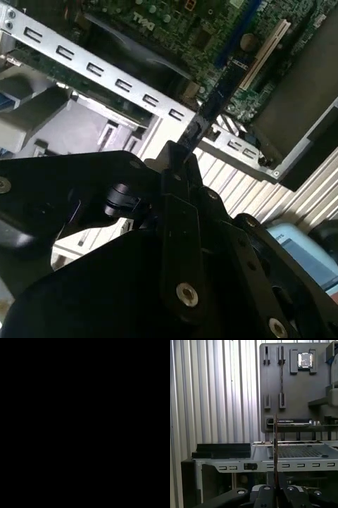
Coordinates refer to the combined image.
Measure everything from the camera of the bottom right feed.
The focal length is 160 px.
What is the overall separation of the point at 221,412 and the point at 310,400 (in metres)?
0.219

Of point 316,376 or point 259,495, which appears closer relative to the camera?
point 259,495

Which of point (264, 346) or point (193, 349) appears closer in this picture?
point (264, 346)

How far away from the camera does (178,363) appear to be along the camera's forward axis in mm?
399

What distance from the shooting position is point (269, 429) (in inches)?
13.89

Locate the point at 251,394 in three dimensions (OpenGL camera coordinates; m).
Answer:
(-0.005, 0.073, -0.393)

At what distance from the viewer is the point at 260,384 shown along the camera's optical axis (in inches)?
15.09

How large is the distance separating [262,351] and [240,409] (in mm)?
146

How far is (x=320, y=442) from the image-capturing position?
364mm

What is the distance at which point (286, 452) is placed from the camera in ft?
0.917

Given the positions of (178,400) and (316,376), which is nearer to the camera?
(316,376)

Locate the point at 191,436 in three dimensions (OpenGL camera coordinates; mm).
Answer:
(-156, -31, -405)

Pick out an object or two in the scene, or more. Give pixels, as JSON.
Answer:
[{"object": "thin strip", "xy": [274, 445]}]

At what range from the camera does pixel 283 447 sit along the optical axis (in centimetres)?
32.0

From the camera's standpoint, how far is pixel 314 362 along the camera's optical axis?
14.42 inches

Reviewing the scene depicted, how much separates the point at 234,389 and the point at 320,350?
0.748 feet

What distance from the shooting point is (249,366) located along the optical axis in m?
0.391

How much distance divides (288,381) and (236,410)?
14.5cm
